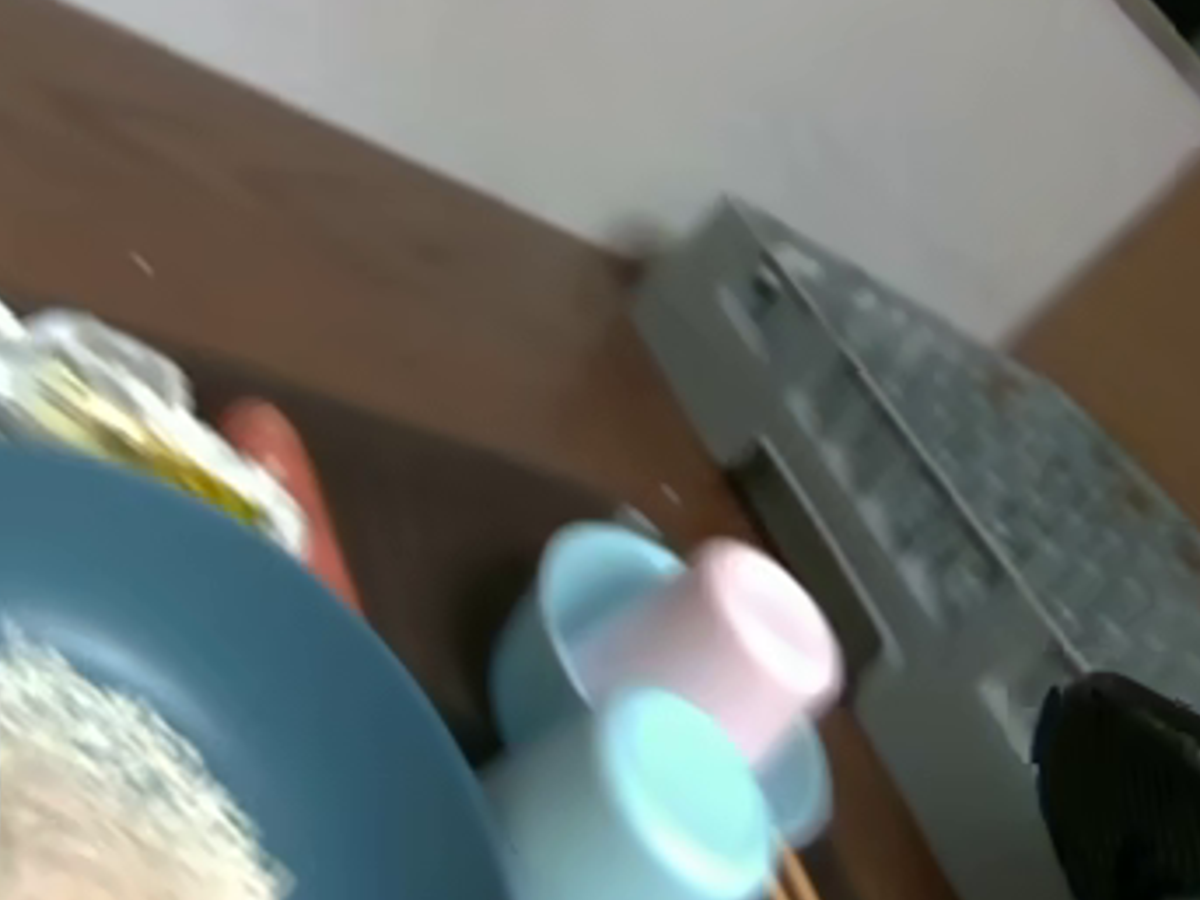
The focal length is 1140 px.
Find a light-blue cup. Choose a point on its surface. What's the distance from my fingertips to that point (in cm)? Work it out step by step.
Where the fingertips would meet: at (501, 734), depth: about 9.5 cm
Light-blue cup: at (624, 796), depth: about 25.4 cm
Forward = object depth - fingertip depth = 25.4 - 9.5 = 15.9 cm
Right of the fingertips: about 2.6 cm
Down from the fingertips: about 7.0 cm
Straight-line distance = sqrt(forward^2 + right^2 + down^2) = sqrt(15.9^2 + 2.6^2 + 7.0^2) = 17.6 cm
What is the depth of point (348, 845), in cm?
27.1
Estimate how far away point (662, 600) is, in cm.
35.5
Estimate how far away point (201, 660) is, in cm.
28.9
